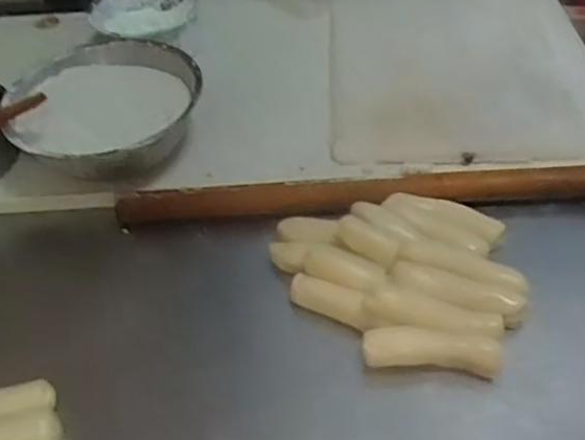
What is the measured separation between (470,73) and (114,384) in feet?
1.949

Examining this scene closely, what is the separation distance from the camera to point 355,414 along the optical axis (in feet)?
1.894

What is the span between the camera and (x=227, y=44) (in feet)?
3.168

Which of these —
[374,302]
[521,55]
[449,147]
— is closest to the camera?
[374,302]

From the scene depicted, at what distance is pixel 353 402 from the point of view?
0.584 m

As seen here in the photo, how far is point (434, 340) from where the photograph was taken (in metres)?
0.583

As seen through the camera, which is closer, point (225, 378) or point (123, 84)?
point (225, 378)

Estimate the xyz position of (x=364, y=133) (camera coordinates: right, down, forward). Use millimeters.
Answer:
(75, -91, 757)

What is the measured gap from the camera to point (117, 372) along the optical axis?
60.2 cm

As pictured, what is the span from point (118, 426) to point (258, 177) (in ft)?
0.983

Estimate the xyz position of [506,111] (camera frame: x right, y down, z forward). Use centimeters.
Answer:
(23.4, -11.9, 78.4)

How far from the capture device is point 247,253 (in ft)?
2.258

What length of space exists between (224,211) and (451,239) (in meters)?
0.229

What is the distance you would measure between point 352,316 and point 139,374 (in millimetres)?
185

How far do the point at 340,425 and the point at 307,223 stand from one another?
199 mm

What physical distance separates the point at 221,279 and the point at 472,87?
0.423 m

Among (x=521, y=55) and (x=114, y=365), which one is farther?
(x=521, y=55)

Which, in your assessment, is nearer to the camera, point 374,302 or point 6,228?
point 374,302

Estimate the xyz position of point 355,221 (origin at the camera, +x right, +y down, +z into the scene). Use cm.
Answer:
(5.8, 0.1, 65.9)

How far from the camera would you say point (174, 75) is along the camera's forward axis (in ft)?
2.580

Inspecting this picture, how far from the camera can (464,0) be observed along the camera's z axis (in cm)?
102.4

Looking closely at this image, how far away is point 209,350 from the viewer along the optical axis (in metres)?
0.617

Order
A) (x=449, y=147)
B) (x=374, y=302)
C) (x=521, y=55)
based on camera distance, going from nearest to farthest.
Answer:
(x=374, y=302) → (x=449, y=147) → (x=521, y=55)
